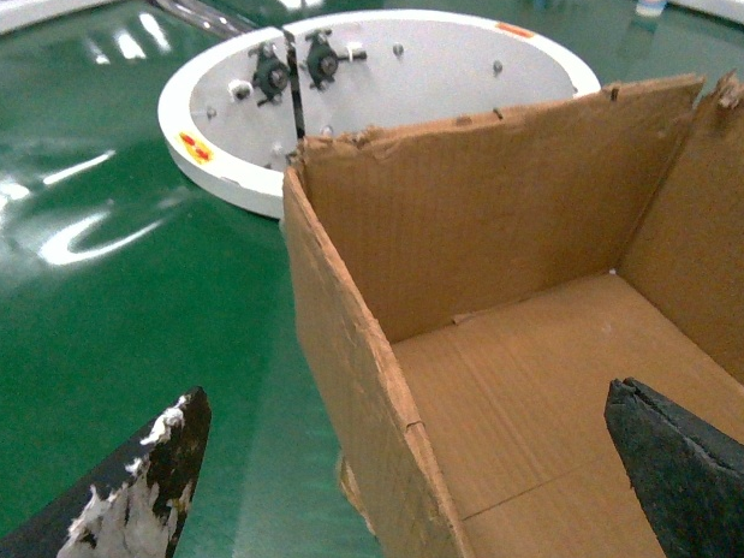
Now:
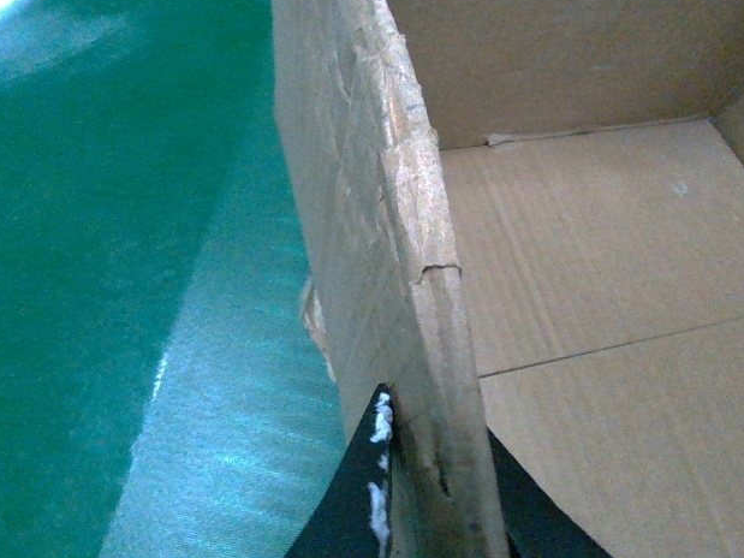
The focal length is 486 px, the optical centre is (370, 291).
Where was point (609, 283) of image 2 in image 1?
[574, 408]
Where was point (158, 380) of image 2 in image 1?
[238, 550]
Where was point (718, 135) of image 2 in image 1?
[628, 279]
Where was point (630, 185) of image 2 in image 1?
[572, 329]
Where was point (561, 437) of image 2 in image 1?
[565, 542]
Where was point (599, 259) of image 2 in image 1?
[561, 390]
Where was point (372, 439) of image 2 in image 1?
on the gripper
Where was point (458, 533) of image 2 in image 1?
on the gripper
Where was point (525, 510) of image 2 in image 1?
on the gripper
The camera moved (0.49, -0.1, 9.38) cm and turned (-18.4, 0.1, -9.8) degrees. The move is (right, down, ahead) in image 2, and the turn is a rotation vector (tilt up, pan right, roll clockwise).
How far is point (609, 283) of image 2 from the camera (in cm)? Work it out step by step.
Match in image 1: (574, 408)
Lens distortion: small
With the camera's turn undone = (574, 408) rotated by (18.4, -0.1, 9.8) degrees = (557, 282)
Shift in x = 557 − 609 = -52 px
Pixels from centre = 557 − 370 = 187 px
Depth = (focal length × move right − pixels from centre × move ahead) / shift = (486 × 0.49 − 187 × 9.38) / (-52) = (238.14 − 1754.06) / (-52) = -1515.92 / (-52) = 29.2 cm
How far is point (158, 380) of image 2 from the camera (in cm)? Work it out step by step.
Match in image 1: (238, 550)
Lens distortion: small
With the camera's turn undone = (238, 550) rotated by (18.4, -0.1, 9.8) degrees = (225, 352)
Shift in x = 225 − 158 = 67 px
Pixels from centre = 225 − 370 = -145 px
Depth = (focal length × move right − pixels from centre × move ahead) / shift = (486 × 0.49 − (-145) × 9.38) / 67 = (238.14 − (-1360.1)) / 67 = 1598.24 / 67 = 23.9 cm
